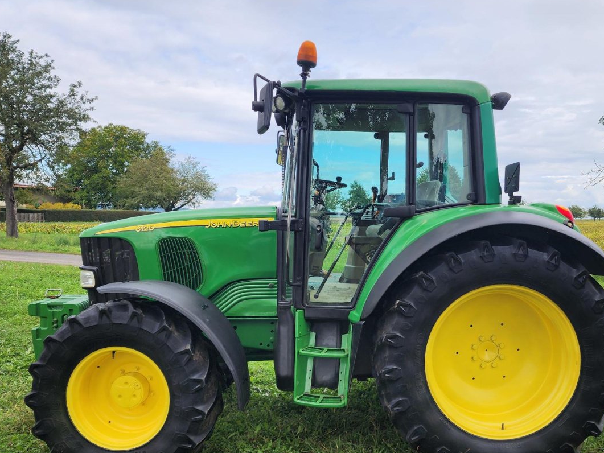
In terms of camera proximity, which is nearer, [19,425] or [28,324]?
[19,425]

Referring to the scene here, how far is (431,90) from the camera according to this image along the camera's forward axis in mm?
3360

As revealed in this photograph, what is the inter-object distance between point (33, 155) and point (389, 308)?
74.8ft

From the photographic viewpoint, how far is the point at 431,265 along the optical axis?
123 inches

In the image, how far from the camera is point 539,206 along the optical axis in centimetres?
362

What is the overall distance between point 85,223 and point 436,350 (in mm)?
36614

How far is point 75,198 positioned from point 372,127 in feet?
188

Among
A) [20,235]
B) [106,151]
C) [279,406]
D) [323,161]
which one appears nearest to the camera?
[323,161]

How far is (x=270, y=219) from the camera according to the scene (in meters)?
3.63

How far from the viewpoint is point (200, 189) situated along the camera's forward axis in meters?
45.5

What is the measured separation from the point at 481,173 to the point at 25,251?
18537mm

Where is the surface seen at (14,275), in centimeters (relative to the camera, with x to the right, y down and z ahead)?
(-582, 102, 1139)

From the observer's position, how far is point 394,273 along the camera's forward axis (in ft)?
9.92

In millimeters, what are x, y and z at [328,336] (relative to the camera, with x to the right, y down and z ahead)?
(173, 699, 3354)

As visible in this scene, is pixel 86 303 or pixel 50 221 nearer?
pixel 86 303

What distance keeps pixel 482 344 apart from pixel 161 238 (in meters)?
2.25

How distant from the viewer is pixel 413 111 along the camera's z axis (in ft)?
11.1

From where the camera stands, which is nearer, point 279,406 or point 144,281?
point 144,281

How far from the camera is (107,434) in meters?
3.23

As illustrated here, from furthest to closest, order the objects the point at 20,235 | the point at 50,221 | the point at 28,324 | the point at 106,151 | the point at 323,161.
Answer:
the point at 106,151
the point at 50,221
the point at 20,235
the point at 28,324
the point at 323,161

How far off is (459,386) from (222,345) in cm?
147

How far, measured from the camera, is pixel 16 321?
7.06 meters

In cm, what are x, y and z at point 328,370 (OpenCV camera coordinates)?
(16, 89, 323)
